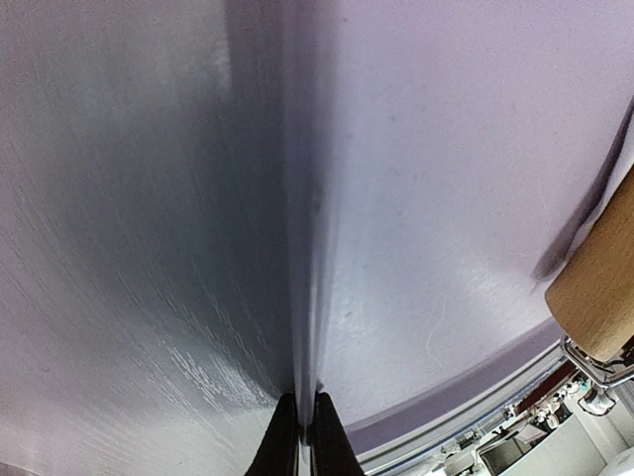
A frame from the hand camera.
**From the camera, how far is pixel column 248, row 394? I need it in inches. Format: JSON**
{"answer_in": 3.2}

**Does the camera see pixel column 49, row 355 from a shorter distance than pixel column 275, row 402? Format: JSON**
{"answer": true}

**Is pixel column 307, row 406 further back in the scene than pixel column 519, row 304? Format: JSON**
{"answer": false}

**I want to know how far pixel column 156, row 373 is from the camera. I need it in inches. Format: JSON**
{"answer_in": 2.4}

